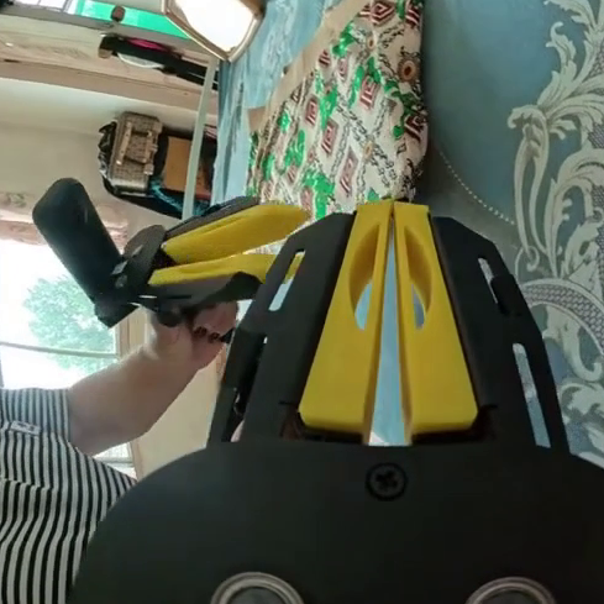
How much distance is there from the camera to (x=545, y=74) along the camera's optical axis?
150 millimetres

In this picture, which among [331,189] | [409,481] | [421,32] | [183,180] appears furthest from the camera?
[183,180]

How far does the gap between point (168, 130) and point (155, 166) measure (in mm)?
393

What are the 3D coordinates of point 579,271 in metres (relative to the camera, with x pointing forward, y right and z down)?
(0.151, 0.153, -0.009)

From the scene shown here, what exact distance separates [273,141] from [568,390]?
677 millimetres

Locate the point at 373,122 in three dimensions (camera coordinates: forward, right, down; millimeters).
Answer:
(327, 71, -189)

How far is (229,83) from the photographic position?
1.34m

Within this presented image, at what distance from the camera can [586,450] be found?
5.68 inches

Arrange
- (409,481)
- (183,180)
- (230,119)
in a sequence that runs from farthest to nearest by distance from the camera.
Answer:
(183,180) > (230,119) > (409,481)

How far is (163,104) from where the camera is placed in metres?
2.37

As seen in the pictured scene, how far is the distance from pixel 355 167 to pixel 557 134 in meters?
0.25

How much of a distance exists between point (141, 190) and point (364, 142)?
3079 millimetres

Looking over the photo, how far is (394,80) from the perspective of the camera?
0.28 metres

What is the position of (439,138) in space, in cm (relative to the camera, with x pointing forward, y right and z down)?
(25.3, 11.4, -13.7)

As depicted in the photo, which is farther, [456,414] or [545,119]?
[545,119]

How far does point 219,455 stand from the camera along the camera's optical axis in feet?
0.20

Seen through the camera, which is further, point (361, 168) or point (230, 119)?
point (230, 119)

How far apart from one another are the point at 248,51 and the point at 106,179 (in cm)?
226.2

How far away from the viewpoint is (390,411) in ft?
1.00

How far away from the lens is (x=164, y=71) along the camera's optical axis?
4.561 ft

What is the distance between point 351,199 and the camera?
38.0cm

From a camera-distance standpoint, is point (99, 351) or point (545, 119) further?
point (99, 351)

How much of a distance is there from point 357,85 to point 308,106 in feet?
0.63
